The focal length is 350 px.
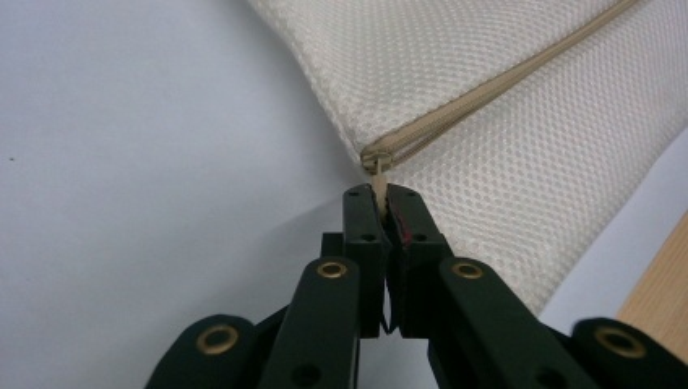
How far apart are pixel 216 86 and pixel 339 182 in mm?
65

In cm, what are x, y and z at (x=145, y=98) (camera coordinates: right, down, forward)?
(-7.6, -3.7, 13.4)

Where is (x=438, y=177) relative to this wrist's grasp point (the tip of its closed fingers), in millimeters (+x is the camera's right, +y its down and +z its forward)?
(28, -14, 25)

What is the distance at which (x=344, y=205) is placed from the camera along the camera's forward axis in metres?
0.093

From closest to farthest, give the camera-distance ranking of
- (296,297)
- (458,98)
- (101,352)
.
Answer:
1. (296,297)
2. (101,352)
3. (458,98)

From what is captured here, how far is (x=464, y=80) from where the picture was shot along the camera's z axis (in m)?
0.151

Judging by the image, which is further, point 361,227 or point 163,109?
point 163,109

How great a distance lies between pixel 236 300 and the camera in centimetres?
12.2

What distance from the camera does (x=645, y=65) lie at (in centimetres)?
20.7

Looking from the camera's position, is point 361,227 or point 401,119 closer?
point 361,227

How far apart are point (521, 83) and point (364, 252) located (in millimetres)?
145

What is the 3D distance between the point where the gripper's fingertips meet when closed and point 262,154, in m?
0.055

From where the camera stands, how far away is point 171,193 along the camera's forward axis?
0.404ft

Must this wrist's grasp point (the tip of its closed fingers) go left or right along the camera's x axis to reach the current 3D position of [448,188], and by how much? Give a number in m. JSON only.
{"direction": "right", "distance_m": 0.031}

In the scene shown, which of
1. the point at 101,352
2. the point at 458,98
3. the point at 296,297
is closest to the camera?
the point at 296,297

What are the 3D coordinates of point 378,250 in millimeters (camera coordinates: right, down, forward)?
(8, 12, 77)

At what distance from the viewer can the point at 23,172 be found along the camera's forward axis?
113 millimetres

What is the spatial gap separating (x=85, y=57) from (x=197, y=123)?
49 millimetres

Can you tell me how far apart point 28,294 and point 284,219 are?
0.264 feet

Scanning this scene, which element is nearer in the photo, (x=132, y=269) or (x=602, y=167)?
(x=132, y=269)

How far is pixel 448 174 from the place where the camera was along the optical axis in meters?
0.140

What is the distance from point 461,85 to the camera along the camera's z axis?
0.490ft

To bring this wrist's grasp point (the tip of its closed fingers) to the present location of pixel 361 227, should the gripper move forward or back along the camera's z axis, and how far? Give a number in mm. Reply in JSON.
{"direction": "back", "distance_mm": 31}

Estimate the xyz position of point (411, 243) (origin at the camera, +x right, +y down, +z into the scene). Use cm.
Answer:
(1.5, 1.1, 7.6)

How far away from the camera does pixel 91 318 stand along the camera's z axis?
0.356ft

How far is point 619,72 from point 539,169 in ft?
0.326
